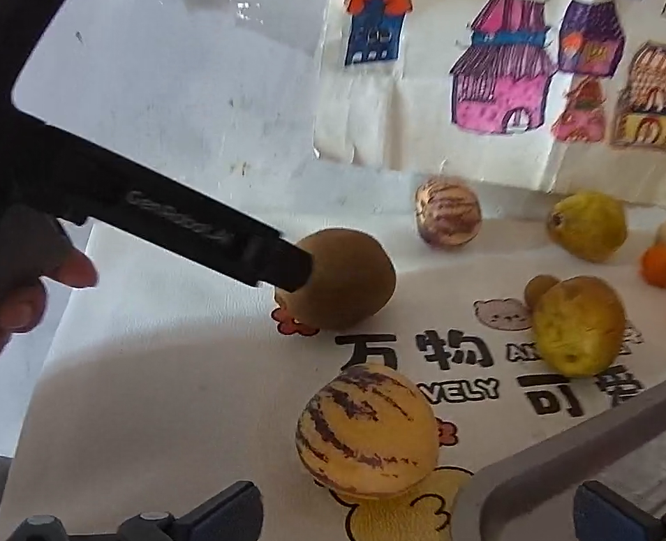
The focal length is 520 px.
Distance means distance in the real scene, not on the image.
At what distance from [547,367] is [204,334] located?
7.64 inches

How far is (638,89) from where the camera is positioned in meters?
0.366

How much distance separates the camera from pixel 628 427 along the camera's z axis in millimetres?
219

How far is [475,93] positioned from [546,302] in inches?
7.45

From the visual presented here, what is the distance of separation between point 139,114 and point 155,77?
0.031 metres

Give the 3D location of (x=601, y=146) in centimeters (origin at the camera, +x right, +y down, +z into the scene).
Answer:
(21.8, -11.2, 38.9)

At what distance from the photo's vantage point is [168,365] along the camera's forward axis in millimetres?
264

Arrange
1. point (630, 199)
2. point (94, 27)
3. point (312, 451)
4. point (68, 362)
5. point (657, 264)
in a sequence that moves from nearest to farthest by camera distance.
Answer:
point (312, 451) < point (68, 362) < point (94, 27) < point (657, 264) < point (630, 199)

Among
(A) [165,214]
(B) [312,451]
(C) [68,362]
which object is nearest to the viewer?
(A) [165,214]

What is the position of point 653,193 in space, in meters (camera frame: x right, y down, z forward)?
(0.294, -0.085, 0.422)

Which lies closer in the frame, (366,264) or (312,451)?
(312,451)

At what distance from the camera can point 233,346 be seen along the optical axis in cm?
27.8

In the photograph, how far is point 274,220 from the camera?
1.300ft

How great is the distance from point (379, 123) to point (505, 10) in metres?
0.127

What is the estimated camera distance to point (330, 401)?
0.182 metres

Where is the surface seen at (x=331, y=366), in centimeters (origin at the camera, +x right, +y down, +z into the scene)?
(-0.1, 4.9, 26.8)

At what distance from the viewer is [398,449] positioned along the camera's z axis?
175mm

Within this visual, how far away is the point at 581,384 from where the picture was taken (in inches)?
10.24

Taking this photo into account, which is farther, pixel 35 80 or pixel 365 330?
pixel 35 80

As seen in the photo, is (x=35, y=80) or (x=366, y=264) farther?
(x=35, y=80)

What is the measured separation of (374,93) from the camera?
14.43 inches

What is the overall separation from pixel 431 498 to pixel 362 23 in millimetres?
307

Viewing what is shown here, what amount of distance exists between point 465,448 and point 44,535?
19.0 cm
